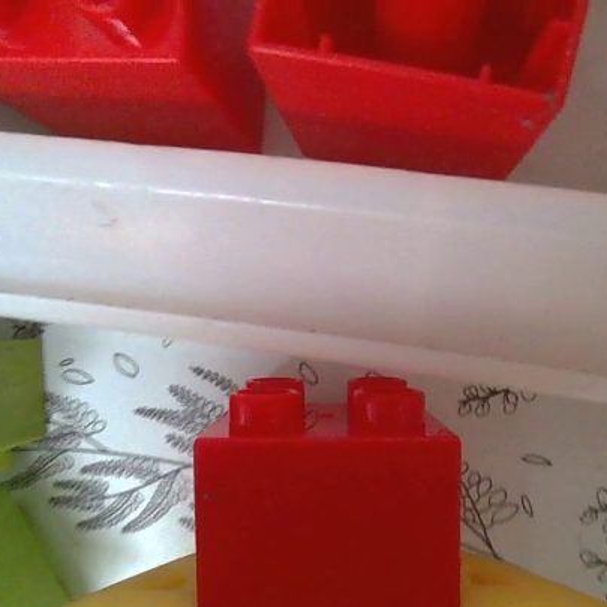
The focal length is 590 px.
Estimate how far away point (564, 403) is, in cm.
9.9
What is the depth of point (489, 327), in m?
0.066
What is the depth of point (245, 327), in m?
0.074
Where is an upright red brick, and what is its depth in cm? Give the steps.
Location: (328, 540)
Edge pixels: (197, 547), (459, 547)
Size in pixels = 459 - 197 = 262 px
Actual size ~ 3.0 cm
Depth = focal length * actual size / size in pixels = 590 * 3.0 / 262 = 6.8 cm
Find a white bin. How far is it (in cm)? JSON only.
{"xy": [284, 248], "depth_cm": 6.4}
